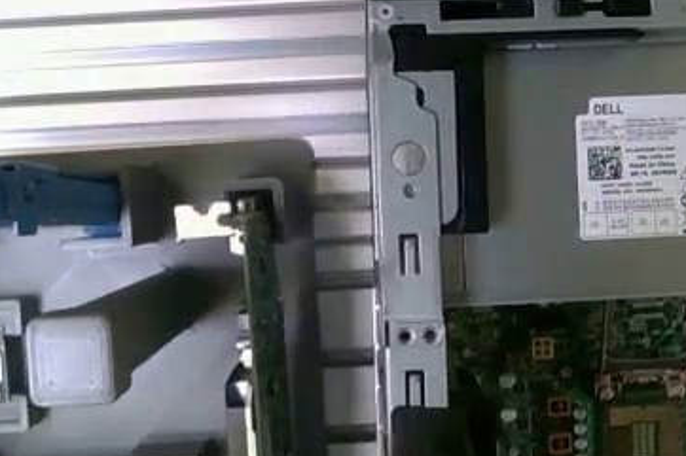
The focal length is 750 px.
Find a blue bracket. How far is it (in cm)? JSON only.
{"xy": [19, 195], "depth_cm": 24.0}
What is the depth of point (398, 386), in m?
0.209
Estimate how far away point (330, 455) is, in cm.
38.1
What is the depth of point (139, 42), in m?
0.377
